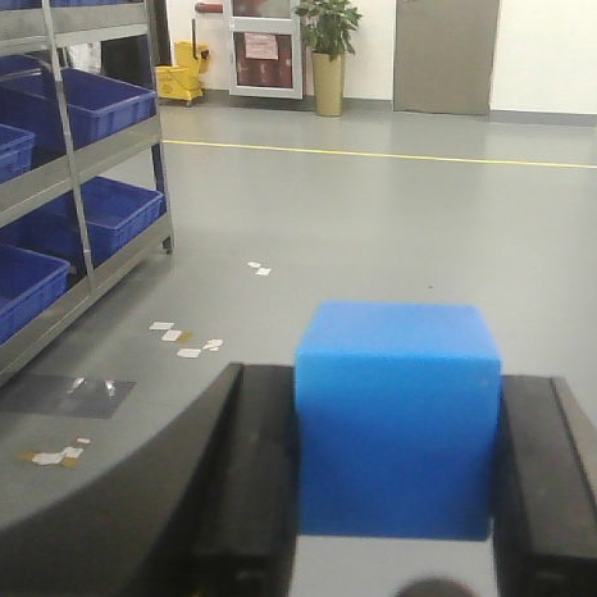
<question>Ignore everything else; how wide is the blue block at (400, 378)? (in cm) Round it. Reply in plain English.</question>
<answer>The true width of the blue block at (400, 378) is 3 cm.</answer>
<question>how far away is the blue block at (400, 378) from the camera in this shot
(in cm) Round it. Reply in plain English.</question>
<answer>The blue block at (400, 378) lies at roughly 10 cm from the camera.</answer>
